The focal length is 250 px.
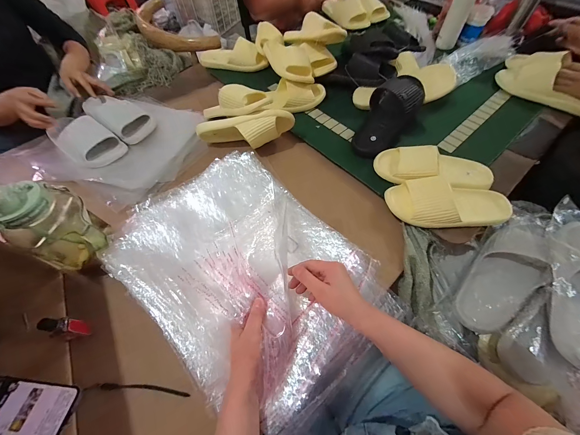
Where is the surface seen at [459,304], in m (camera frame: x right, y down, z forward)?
(0.324, 0.167, 0.470)

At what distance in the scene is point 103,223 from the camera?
0.502 m

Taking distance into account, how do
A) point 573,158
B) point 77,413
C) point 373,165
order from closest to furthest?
1. point 77,413
2. point 373,165
3. point 573,158

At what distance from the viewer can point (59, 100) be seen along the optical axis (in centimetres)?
76.0

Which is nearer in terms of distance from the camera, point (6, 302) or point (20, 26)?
point (6, 302)

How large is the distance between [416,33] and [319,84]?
54.3 cm

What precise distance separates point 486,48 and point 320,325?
103.3 cm

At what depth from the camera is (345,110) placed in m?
0.725

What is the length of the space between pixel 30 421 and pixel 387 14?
4.980 ft

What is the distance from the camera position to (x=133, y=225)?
1.618 feet

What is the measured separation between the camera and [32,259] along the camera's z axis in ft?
1.482

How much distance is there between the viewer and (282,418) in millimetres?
366

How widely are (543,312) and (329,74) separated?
0.741 m

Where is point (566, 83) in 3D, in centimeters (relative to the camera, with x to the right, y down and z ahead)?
(81.9, -39.5, 72.6)

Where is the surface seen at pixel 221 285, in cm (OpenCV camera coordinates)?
(-10.6, 10.5, 37.7)

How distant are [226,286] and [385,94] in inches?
22.99

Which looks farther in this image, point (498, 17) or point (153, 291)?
point (498, 17)

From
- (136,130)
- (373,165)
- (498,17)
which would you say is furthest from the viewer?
(498,17)

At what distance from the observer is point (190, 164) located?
647 mm

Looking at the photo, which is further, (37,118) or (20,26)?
(20,26)

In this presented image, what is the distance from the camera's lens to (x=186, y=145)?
68.4cm

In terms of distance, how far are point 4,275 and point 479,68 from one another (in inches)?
51.78

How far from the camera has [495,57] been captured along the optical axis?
0.815 meters
